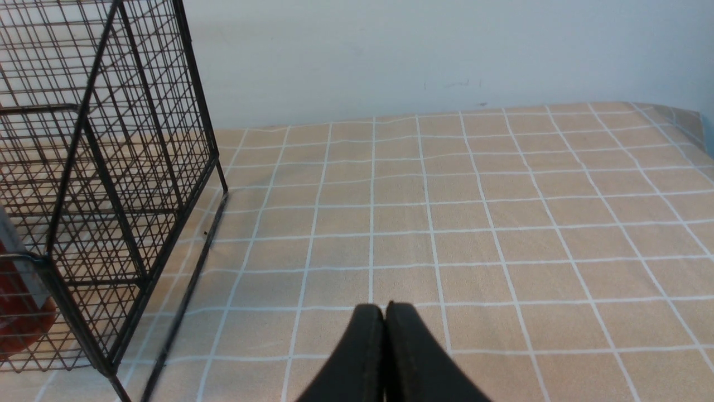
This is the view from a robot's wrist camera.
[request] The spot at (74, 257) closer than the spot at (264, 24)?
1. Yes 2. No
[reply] 1
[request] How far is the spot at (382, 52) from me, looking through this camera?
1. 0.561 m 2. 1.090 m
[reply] 1
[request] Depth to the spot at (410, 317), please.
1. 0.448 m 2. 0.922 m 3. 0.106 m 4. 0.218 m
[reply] 3
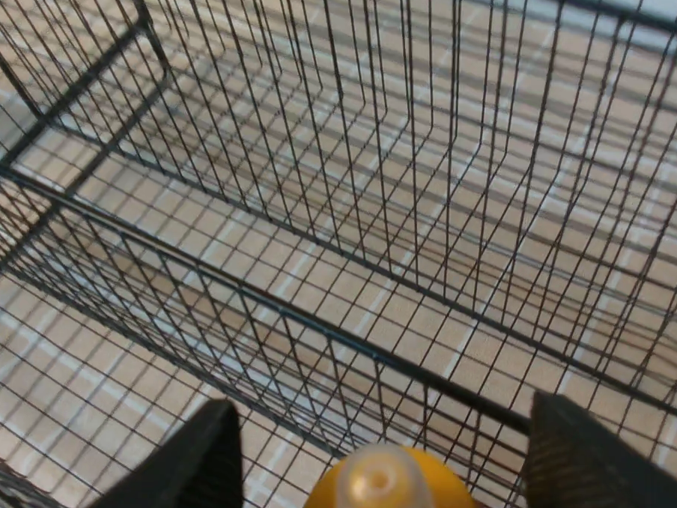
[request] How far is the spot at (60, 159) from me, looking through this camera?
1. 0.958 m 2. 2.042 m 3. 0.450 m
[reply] 3
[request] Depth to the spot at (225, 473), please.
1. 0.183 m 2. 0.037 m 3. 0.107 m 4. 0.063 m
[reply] 3
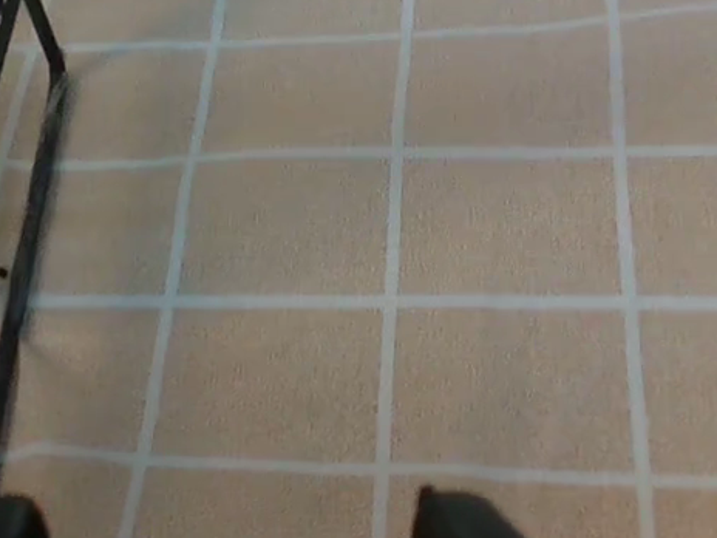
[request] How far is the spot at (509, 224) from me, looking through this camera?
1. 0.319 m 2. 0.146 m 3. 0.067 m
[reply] 1
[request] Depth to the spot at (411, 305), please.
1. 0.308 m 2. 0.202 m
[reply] 1
